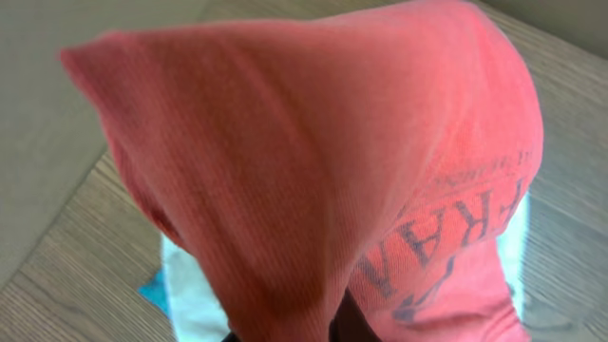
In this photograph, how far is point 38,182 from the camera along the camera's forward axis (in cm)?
32.0

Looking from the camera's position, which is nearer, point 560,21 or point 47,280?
point 560,21

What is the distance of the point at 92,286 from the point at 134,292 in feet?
0.17

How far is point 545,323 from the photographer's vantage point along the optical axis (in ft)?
0.95

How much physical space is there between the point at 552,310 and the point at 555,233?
0.239 ft

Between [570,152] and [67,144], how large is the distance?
0.52 metres

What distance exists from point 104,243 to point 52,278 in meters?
0.07

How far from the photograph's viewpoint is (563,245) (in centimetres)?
29.9

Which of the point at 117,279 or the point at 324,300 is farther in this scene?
the point at 117,279

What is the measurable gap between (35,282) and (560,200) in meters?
0.58

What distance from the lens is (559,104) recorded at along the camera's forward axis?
0.32 m

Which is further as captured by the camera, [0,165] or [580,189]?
[580,189]

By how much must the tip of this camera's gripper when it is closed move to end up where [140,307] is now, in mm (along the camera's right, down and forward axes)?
(-180, 114, 239)

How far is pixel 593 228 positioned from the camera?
0.981ft

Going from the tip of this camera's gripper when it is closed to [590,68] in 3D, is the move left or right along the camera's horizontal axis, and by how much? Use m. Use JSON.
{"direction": "right", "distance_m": 0.302}

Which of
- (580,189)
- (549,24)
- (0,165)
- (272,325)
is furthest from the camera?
(549,24)

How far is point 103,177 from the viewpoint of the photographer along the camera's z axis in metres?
0.36

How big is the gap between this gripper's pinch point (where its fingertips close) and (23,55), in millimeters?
306

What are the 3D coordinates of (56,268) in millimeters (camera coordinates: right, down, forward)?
(-287, 111, 351)

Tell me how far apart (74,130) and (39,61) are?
0.08 m

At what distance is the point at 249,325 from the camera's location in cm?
5.8

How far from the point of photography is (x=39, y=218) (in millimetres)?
344

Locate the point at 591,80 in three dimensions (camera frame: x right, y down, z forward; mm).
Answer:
(300, -96, 321)

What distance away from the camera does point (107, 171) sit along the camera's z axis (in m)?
0.36

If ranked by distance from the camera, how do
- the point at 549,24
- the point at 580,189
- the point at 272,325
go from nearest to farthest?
the point at 272,325
the point at 580,189
the point at 549,24

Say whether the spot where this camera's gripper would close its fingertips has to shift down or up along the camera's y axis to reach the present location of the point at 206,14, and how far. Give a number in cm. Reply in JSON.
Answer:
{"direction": "up", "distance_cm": 23.1}

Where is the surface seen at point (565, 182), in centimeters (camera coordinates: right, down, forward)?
(26.2, 1.1, 30.8)
